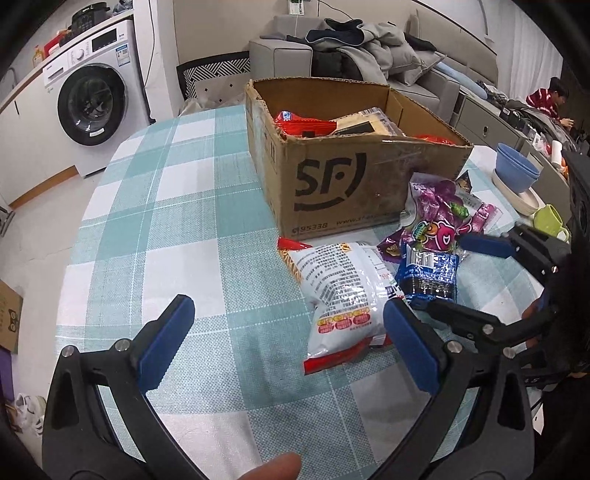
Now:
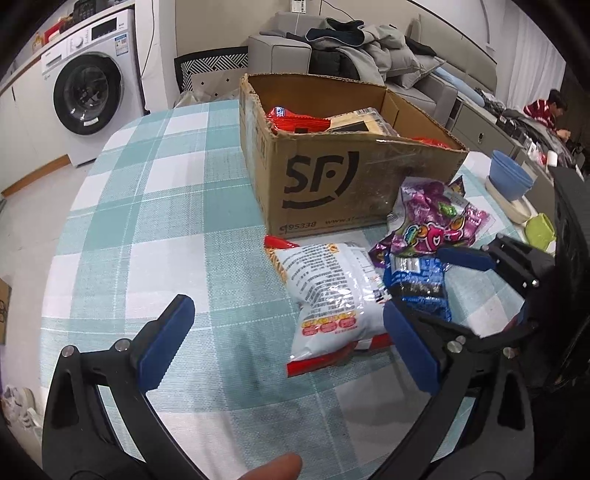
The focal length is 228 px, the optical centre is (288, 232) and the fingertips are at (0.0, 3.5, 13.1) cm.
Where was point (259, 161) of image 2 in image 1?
[270, 166]
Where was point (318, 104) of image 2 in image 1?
[323, 106]
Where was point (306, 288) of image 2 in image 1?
[321, 287]
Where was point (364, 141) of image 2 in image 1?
[370, 143]
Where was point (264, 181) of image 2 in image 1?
[276, 186]
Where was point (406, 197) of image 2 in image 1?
[415, 193]
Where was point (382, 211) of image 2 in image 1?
[391, 209]
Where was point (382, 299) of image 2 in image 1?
[395, 295]
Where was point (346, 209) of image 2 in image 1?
[355, 209]
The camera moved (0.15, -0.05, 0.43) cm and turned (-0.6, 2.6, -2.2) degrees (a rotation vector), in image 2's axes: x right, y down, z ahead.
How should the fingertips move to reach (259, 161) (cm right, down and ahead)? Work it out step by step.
In image 1: (270, 166)
Lens distortion: small
With the camera's turn undone = (270, 166) rotated by (0.6, -2.6, 2.2) degrees = (262, 162)
Disparity in x = 262 - 259 = 3 px, too small to triangulate
Estimated depth ~ 17.6 cm
Right of the camera ~ -2.3 cm
Down from the camera ~ -5.7 cm
Offset = (right, down, depth) - fingertips = (-2.3, -5.7, 17.6) - (0.0, 3.5, 13.1) = (-2.3, -9.2, 4.5) cm
If I closed now, would that point be between the fingertips? no
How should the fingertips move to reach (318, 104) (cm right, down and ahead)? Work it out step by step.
In image 1: (323, 106)
Lens distortion: too large to triangulate
Estimated depth ~ 25.7 cm
Right of the camera ~ 3.7 cm
Down from the camera ~ -16.4 cm
Offset = (right, down, depth) - fingertips = (3.7, -16.4, 25.7) - (0.0, 3.5, 13.1) = (3.7, -19.9, 12.6) cm
If I closed now, would that point be between the fingertips? no
